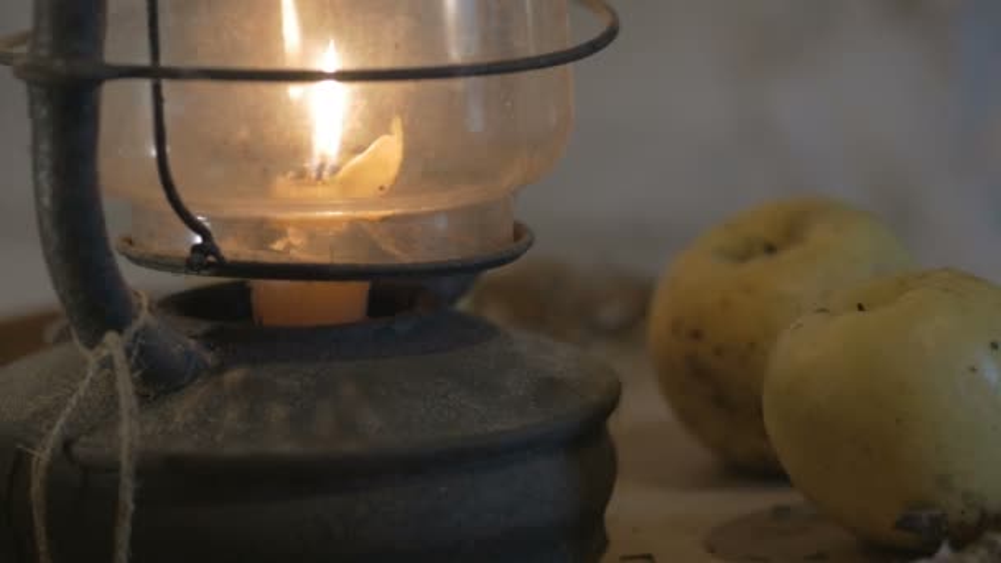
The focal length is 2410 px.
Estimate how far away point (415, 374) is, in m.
0.474
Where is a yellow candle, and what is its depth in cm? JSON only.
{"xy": [308, 302], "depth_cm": 50.1}
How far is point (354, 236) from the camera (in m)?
0.488
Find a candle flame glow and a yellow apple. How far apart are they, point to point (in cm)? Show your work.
Candle flame glow: pixel (328, 112), depth ~ 48.9 cm
Yellow apple: pixel (754, 310), depth ~ 57.2 cm
Difference across the image ~ 10.4 cm
Depth difference = 57.2 - 48.9 = 8.3 cm
Distance = sqrt(difference across the image**2 + depth difference**2) = sqrt(10.4**2 + 8.3**2) = 13.3 cm
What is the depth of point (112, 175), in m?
0.506
